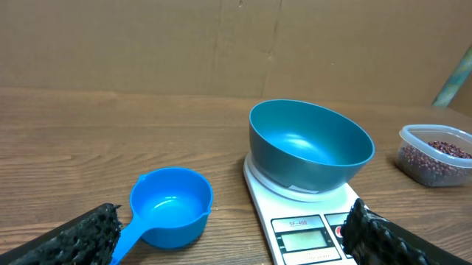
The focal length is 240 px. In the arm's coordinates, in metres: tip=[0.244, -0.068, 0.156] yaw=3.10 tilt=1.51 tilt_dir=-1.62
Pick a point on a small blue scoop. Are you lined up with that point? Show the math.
Small blue scoop: pixel (171, 198)
Going straight down, the gripper lands: below the image
Offset right in the image ≈ -0.056 m
Offset up in the image ≈ 0.155 m
Image right, in the arm's axes = (cos(yaw), sin(yaw)) = (cos(3.10), sin(3.10)) = (-0.999, 0.042)
Image up, in the arm's axes = (-sin(yaw), cos(yaw)) = (-0.042, -0.999)
Move = offset right * image right + offset up * image up = -0.056 * (-0.999, 0.042) + 0.155 * (-0.042, -0.999) = (0.049, -0.157) m
New position = tip + move = (0.244, -0.068) + (0.049, -0.157) = (0.293, -0.225) m
Length of the move = sqrt(0.049^2 + (-0.157)^2) = 0.164 m
Lined up (within 0.02 m)? 0.164 >= 0.02, so no
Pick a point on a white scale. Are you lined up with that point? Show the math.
White scale: pixel (302, 216)
Going straight down, the gripper lands: below the image
Offset right in the image ≈ 0.106 m
Offset up in the image ≈ 0.137 m
Image right, in the arm's axes = (cos(yaw), sin(yaw)) = (cos(3.10), sin(3.10)) = (-0.999, 0.042)
Image up, in the arm's axes = (-sin(yaw), cos(yaw)) = (-0.042, -0.999)
Move = offset right * image right + offset up * image up = 0.106 * (-0.999, 0.042) + 0.137 * (-0.042, -0.999) = (-0.112, -0.132) m
New position = tip + move = (0.244, -0.068) + (-0.112, -0.132) = (0.132, -0.200) m
Length of the move = sqrt((-0.112)^2 + (-0.132)^2) = 0.173 m
Lined up (within 0.02 m)? 0.173 >= 0.02, so no
